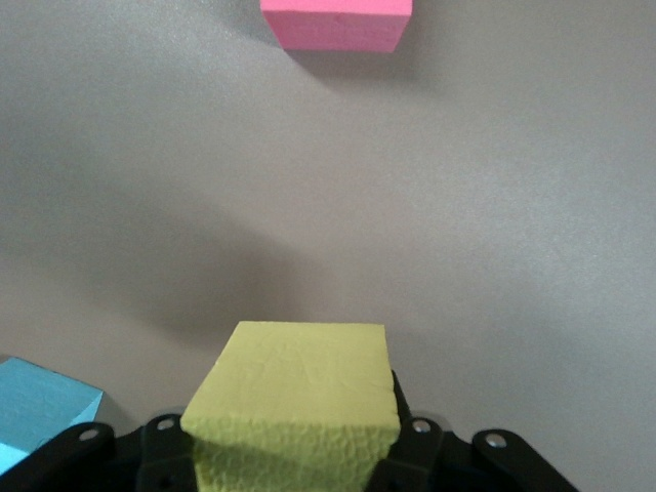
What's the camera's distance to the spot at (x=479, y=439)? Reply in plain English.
4.2 inches.
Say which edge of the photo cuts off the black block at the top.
The top edge, but that block is pink.
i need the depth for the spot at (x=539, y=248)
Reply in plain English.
I'd say 9.3 inches.
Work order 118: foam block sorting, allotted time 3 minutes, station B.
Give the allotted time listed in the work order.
The allotted time is 3 minutes.
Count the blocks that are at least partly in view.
Three blocks
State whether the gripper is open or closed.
The gripper is partly open, with its fingers on either side of a block.
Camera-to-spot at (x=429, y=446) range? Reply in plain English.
I'd estimate 4.1 inches.
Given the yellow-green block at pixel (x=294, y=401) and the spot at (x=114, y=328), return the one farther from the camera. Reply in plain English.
The more distant is the spot at (x=114, y=328).
